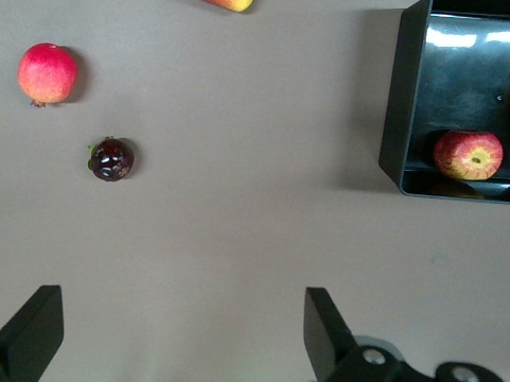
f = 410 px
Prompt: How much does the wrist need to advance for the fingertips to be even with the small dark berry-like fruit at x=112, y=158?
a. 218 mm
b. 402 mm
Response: b.

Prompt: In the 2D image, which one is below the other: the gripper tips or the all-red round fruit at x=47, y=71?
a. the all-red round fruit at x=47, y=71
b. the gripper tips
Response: b.

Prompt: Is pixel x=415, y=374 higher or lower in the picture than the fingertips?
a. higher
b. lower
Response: b.

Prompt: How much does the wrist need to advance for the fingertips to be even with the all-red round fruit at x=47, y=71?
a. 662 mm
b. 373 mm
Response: b.

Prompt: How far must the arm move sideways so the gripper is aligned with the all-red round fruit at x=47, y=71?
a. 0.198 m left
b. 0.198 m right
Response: a.

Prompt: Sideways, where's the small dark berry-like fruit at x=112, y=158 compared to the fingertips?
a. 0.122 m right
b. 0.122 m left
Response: b.

